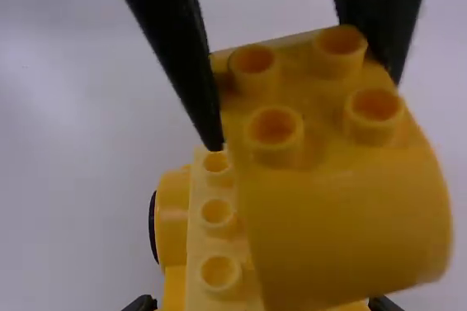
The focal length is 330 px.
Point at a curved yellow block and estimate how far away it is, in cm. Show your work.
Location: (171, 213)
Opposite edges: (168, 266), (173, 171)
Size in the image = √((173 − 168)² + (266 − 171)²) = 95 px
Real size ≈ 2.7 cm
Distance = focal length × real size / size in the image = 330 × 2.7 / 95 = 9.4 cm
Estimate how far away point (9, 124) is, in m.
0.167
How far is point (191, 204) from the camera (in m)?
0.082
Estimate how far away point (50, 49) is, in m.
0.215
